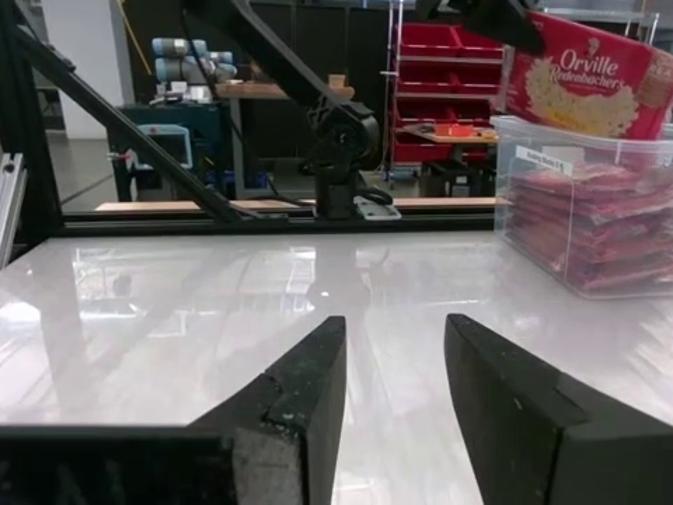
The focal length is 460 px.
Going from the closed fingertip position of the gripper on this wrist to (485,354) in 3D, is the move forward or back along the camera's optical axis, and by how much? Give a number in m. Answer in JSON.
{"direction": "back", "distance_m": 0.028}

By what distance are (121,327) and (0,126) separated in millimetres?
304

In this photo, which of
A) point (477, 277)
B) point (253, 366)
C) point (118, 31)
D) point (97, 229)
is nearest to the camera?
point (253, 366)

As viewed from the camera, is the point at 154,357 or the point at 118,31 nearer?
the point at 154,357

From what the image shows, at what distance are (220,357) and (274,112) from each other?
2.68 m

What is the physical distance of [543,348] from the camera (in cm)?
33.8

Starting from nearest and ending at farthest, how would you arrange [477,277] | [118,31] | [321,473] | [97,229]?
[321,473] → [477,277] → [97,229] → [118,31]

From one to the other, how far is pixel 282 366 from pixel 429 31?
14.062 ft

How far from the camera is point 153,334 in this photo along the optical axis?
0.35 m

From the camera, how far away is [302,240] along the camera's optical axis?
0.55 meters

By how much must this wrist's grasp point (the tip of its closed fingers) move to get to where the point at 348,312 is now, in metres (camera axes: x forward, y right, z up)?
(0.281, -0.003, -0.032)

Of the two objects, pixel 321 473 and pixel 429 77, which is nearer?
pixel 321 473

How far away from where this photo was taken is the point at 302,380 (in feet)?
0.23

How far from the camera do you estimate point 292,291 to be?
42.6 centimetres

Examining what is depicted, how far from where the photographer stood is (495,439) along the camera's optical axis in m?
0.08

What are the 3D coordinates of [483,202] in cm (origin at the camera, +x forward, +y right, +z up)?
(68.0, 22.2, 7.5)

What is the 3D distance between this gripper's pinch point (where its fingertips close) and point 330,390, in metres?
0.04

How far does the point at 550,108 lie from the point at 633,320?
21.2 centimetres

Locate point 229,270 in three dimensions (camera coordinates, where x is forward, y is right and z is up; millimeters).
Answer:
(469, -110, -18)

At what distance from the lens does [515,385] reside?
0.226ft

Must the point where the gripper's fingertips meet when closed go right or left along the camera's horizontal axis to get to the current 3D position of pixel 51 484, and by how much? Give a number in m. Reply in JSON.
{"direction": "left", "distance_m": 0.037}

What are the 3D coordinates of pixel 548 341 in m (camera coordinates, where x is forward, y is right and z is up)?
(0.346, 0.166, -0.069)

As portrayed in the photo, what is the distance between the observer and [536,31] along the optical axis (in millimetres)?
422

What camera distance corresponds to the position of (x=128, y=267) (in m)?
0.47

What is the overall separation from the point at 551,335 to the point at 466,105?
370.6 centimetres

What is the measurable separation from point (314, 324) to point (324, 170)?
0.26 m

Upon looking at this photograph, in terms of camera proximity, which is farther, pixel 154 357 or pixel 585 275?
pixel 585 275
